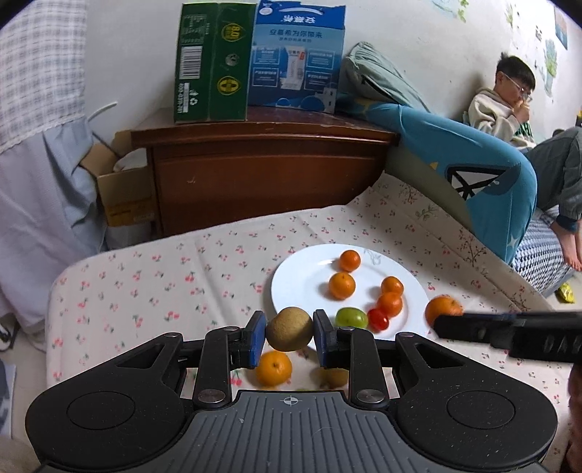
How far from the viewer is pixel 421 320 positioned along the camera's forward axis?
299 mm

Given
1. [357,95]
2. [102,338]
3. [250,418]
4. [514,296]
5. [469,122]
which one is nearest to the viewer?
[250,418]

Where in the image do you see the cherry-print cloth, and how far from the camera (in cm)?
(164, 284), 31.9 cm

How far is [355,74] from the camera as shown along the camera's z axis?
1.664 ft

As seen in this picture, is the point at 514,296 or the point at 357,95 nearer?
the point at 514,296

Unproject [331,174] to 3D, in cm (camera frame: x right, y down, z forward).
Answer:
(7.7, -14.8, 50.7)

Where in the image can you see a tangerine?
[274, 368]

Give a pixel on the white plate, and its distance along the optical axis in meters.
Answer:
[302,287], 0.338 meters

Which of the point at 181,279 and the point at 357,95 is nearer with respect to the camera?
the point at 181,279

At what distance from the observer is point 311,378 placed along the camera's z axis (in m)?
0.242

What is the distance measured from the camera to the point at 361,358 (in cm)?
8.2

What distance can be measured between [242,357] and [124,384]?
2.15 inches

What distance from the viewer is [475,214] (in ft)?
1.139

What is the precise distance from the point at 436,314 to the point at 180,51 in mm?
445

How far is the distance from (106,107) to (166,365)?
2.806 feet

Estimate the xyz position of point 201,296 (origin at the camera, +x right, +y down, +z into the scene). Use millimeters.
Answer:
(-109, 54, 312)

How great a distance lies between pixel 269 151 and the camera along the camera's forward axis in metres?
0.438

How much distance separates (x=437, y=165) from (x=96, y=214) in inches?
28.22

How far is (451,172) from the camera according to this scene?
381mm

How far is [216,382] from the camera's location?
6.6cm

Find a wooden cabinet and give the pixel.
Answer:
(262,175)

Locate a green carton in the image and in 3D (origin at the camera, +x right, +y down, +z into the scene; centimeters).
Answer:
(213, 62), at (-11.4, -27.5, 31.4)

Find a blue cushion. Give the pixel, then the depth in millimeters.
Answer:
[473, 171], 341 millimeters
